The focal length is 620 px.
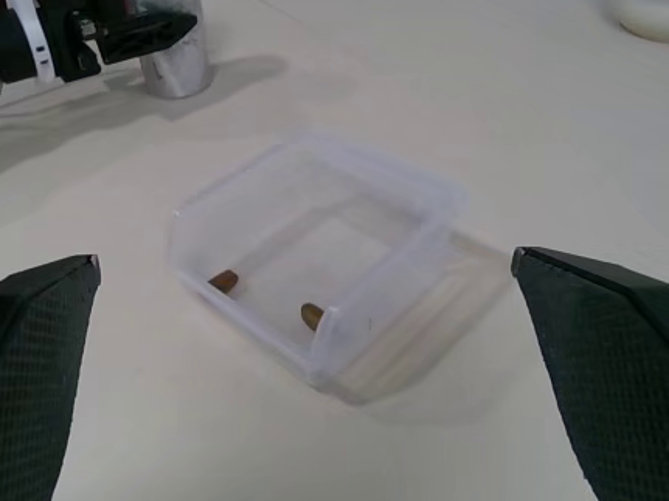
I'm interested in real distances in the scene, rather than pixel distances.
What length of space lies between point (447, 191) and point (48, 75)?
266mm

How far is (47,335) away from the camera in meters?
0.076

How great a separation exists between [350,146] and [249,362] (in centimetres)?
16.8

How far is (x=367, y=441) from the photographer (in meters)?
0.234

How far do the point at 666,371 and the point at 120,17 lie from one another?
40.6 centimetres

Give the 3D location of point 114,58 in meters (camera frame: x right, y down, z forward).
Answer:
(-0.149, -0.131, 0.391)

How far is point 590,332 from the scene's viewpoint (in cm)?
8.6

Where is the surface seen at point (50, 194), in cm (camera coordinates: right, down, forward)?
(-17.9, -3.5, 36.3)

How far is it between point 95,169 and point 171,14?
123 mm

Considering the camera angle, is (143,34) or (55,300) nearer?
(55,300)

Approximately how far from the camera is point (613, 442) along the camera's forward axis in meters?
0.081

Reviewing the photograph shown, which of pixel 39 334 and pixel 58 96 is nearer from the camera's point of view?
pixel 39 334

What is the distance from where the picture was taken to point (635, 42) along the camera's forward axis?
1.550 feet

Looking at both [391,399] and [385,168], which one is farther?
[385,168]

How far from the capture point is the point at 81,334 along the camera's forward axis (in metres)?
0.092

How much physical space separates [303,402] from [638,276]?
0.180 meters

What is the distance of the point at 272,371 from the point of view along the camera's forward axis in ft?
0.847

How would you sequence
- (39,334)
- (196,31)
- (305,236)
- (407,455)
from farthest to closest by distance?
1. (196,31)
2. (305,236)
3. (407,455)
4. (39,334)

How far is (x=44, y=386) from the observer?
0.074 meters

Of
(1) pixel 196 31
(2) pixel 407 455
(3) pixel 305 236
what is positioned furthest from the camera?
(1) pixel 196 31

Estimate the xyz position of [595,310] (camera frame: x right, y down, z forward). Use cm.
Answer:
(3.4, 0.8, 8.5)

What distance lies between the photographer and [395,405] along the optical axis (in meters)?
0.246

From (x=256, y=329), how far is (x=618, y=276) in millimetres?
192
